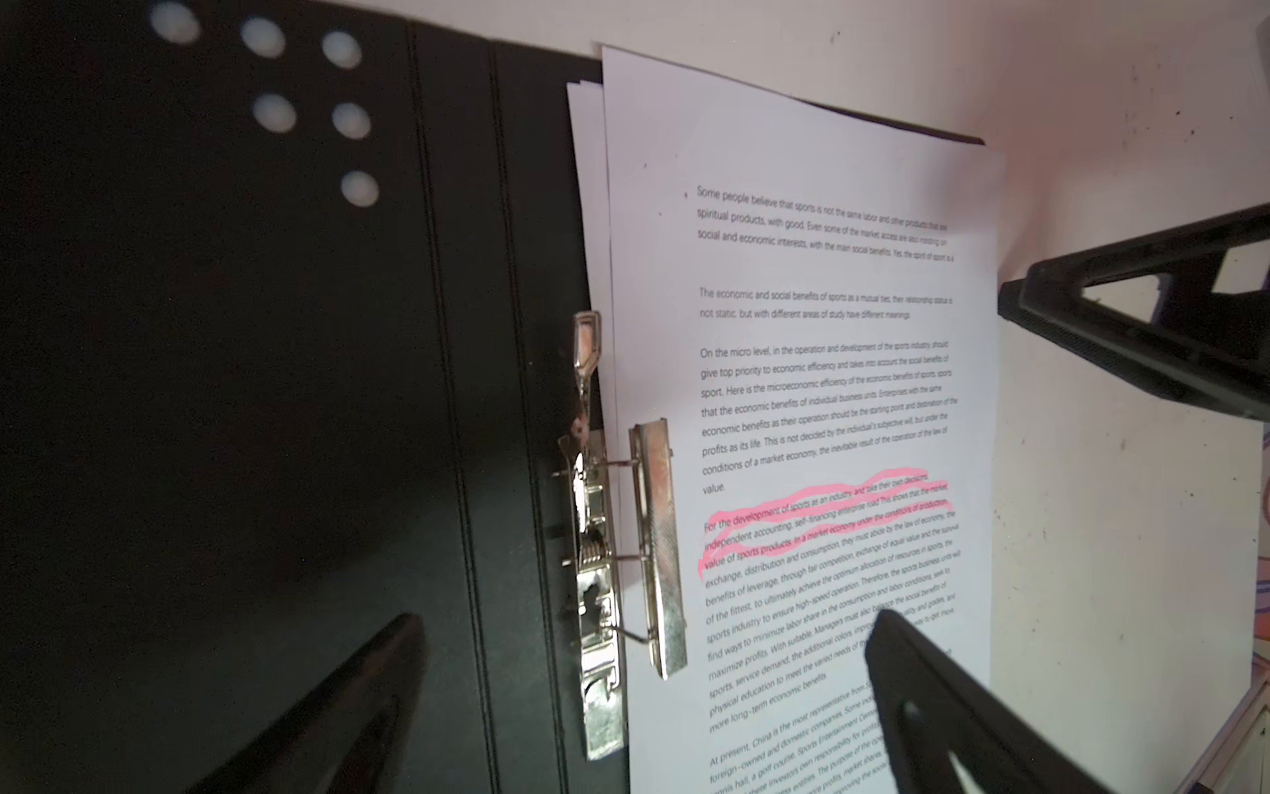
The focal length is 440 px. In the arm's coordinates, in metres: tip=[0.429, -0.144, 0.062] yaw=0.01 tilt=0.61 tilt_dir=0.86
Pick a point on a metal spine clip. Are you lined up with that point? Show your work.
Metal spine clip: at (592, 564)
Spot straight below the gripper: (567, 565)
Offset right in the picture ~ 0.008 m
Offset up in the picture ~ 0.000 m
Picture right, in the arm's axes = (cos(yaw), sin(yaw)) = (cos(0.01), sin(0.01)) = (1.000, 0.010)
Picture up, in the arm's axes = (-sin(yaw), cos(yaw)) = (-0.010, 1.000)
Move = offset right * picture right + offset up * picture up = 0.008 * (1.000, 0.010) + 0.000 * (-0.010, 1.000) = (0.008, 0.000) m
Target = tip + move = (0.429, -0.144) + (0.008, 0.000) = (0.437, -0.144) m
Length of the move = sqrt(0.008**2 + 0.000**2) = 0.008 m
Lined up (within 0.02 m)? 0.008 < 0.02, so yes
